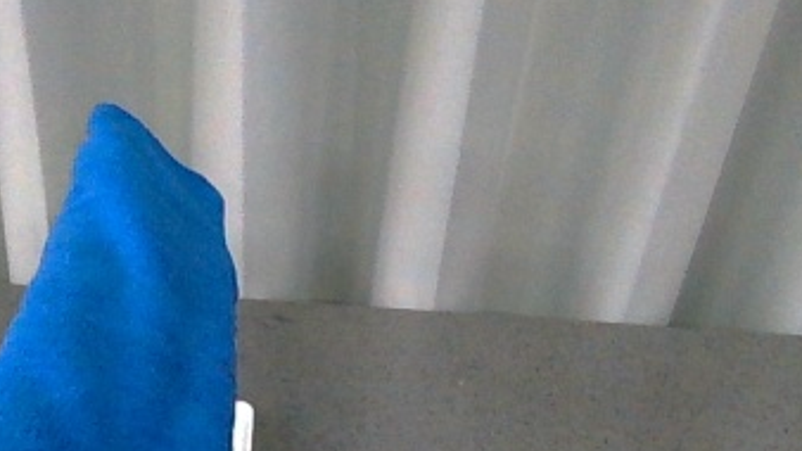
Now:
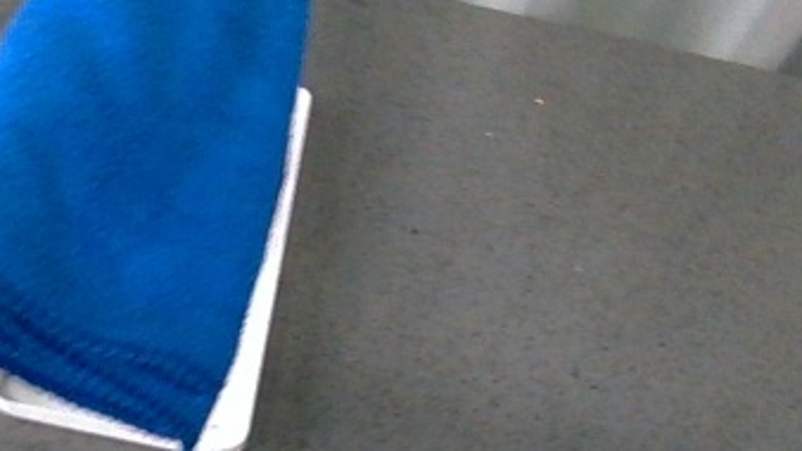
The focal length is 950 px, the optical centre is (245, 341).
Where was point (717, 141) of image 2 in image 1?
[629, 393]
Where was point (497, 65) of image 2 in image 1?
[418, 356]
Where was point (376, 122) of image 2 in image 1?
[316, 423]
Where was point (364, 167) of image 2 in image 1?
out of view
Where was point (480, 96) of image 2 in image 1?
[407, 385]
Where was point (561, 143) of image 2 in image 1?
[488, 417]
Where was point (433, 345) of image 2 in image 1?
out of view
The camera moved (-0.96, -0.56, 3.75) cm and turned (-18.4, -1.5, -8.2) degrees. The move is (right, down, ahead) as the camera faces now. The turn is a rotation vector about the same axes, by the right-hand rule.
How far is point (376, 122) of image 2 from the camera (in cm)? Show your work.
Same point in image 1: (316, 423)
Lens distortion: small
Without the rotation = (316, 423) rotated by (18.4, 1.5, 8.2) degrees = (353, 126)
Shift in x = 353 - 376 = -23 px
Pixels from centre = 353 - 245 = 108 px
Depth = (focal length * move right - pixels from centre * move ahead) / shift = (950 * (-0.96) - 108 * 3.75) / (-23) = (-912 - 405) / (-23) = -1317 / (-23) = 57.3 cm
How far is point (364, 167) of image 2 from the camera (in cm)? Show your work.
Same point in image 1: out of view, so can't triangulate
Estimated depth ~ 54.7 cm
